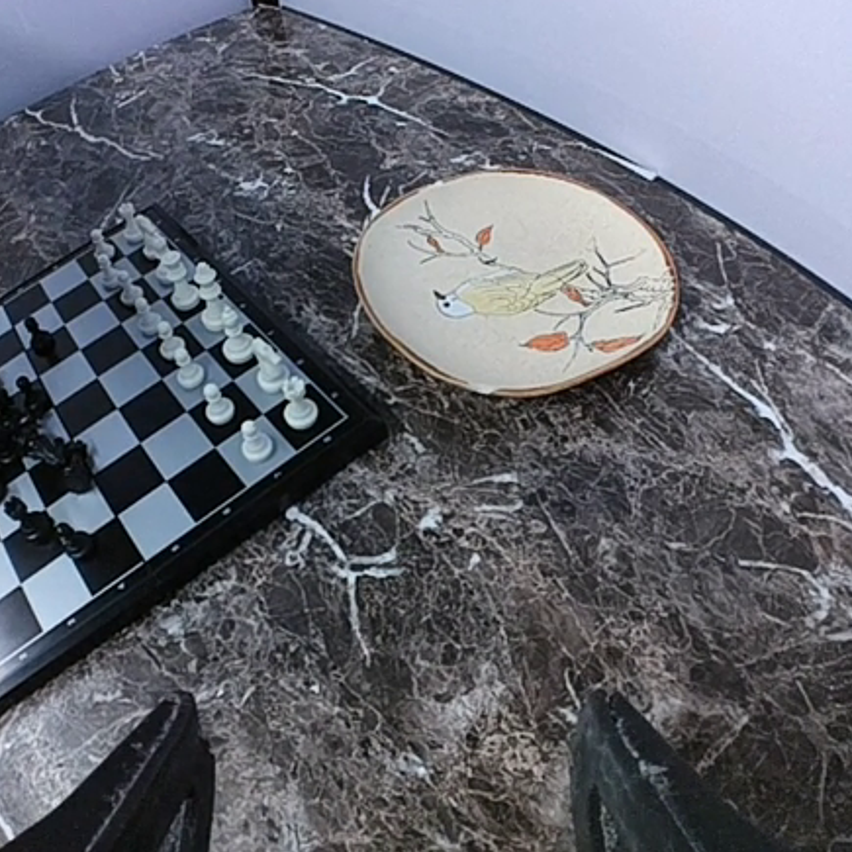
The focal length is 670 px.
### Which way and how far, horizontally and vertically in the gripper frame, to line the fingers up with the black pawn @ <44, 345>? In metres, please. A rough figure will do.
0.23 meters to the left; 0.06 meters down

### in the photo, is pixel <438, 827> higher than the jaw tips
No

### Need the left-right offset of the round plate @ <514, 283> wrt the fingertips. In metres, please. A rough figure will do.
0.08 meters to the right

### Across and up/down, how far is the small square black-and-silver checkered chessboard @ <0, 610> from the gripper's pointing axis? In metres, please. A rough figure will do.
0.20 meters to the left; 0.14 meters down

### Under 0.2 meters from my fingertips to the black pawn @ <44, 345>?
No

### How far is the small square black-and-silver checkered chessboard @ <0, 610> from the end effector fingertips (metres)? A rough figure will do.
0.29 meters

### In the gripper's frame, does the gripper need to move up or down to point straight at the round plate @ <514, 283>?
Down

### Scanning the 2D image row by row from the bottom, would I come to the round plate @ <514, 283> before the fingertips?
No

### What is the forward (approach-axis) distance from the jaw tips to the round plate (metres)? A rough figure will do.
0.34 meters

